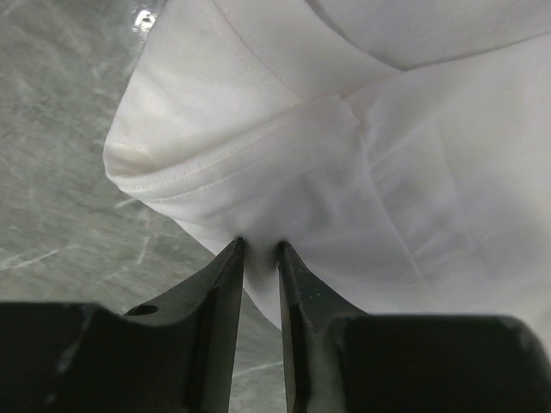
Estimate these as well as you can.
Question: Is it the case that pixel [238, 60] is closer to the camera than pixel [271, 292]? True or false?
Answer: true

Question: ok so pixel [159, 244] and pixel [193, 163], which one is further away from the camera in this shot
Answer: pixel [159, 244]

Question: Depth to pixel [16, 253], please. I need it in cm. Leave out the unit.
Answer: 17

